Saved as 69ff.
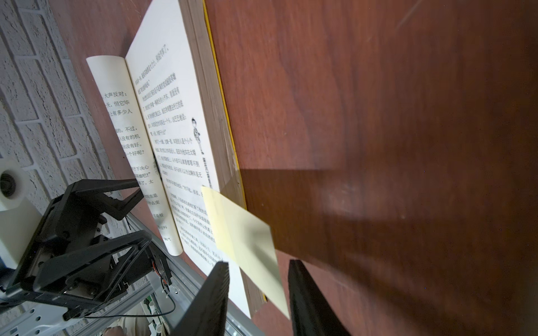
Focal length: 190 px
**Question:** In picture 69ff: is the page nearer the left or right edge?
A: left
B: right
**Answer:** A

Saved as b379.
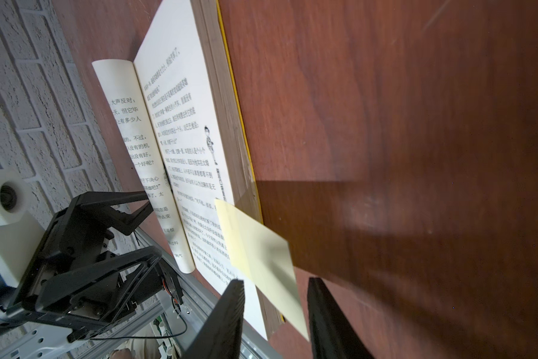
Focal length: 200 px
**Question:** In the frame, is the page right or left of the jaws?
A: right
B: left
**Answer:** B

